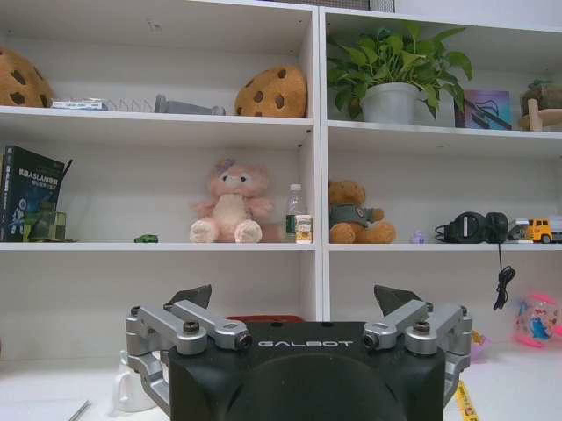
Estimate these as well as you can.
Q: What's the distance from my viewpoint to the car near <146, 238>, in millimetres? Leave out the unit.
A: 909
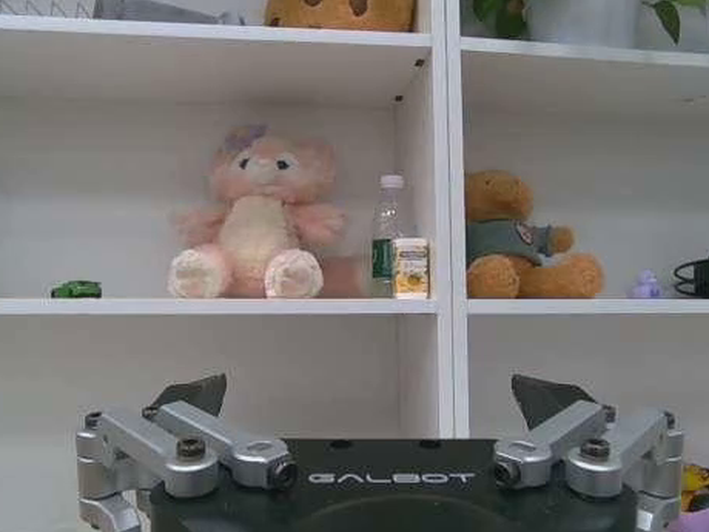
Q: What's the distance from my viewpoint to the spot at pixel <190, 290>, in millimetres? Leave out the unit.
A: 752
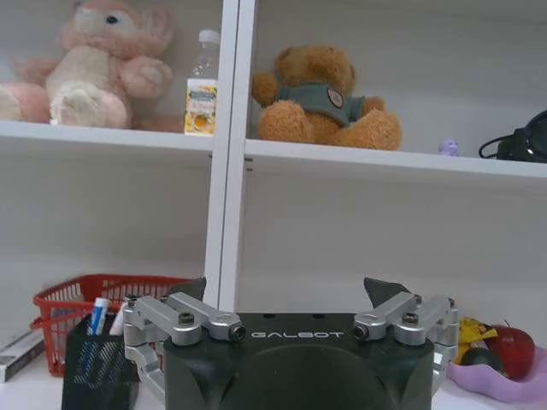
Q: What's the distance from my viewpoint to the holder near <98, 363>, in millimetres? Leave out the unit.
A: 371
